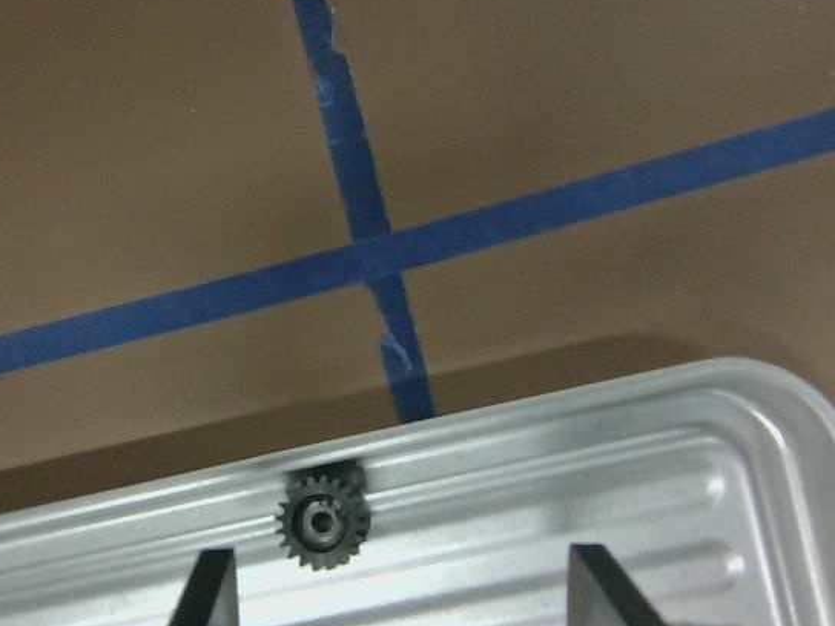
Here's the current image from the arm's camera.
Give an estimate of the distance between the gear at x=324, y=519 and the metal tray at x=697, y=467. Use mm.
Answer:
The distance of the gear at x=324, y=519 from the metal tray at x=697, y=467 is about 90 mm.
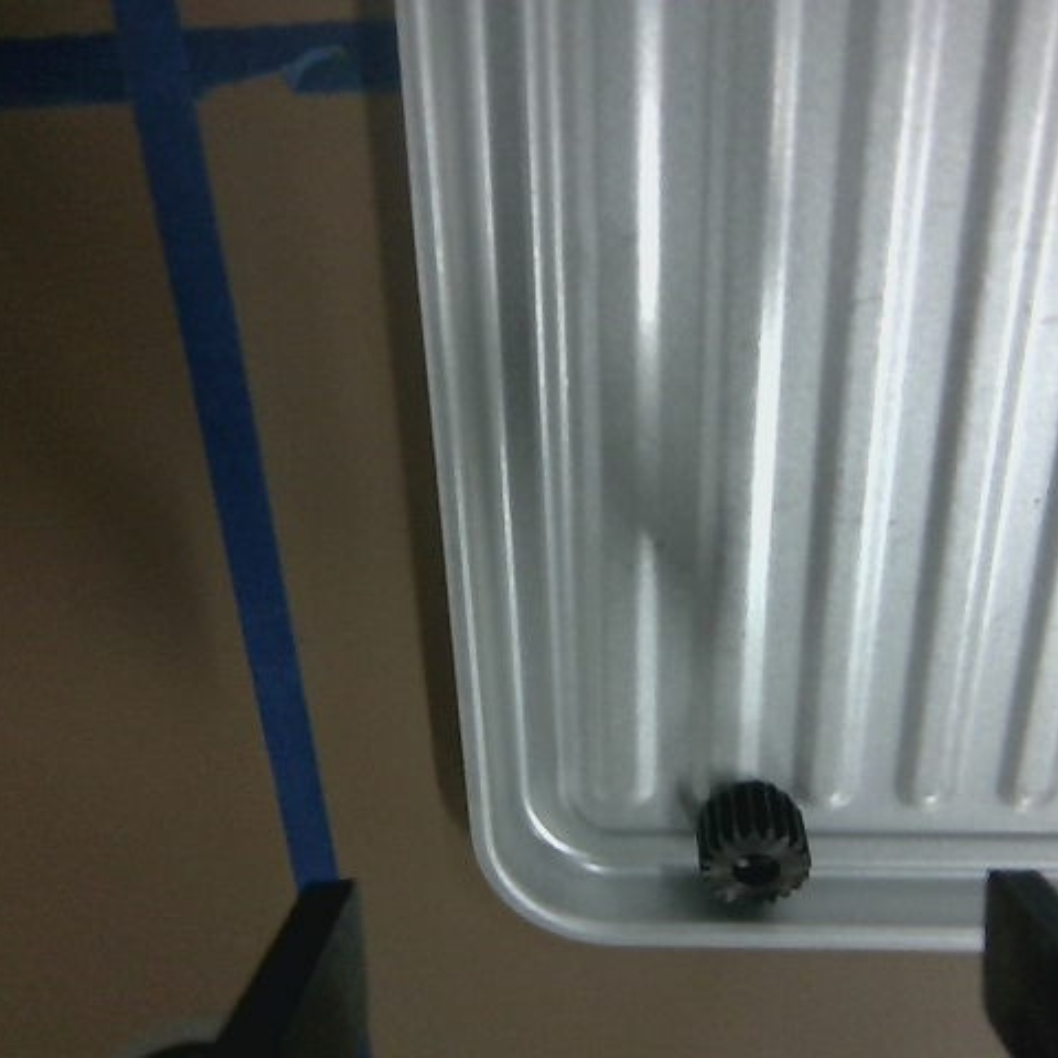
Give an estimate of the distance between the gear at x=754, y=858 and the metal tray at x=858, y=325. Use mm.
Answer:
The distance of the gear at x=754, y=858 from the metal tray at x=858, y=325 is about 105 mm.
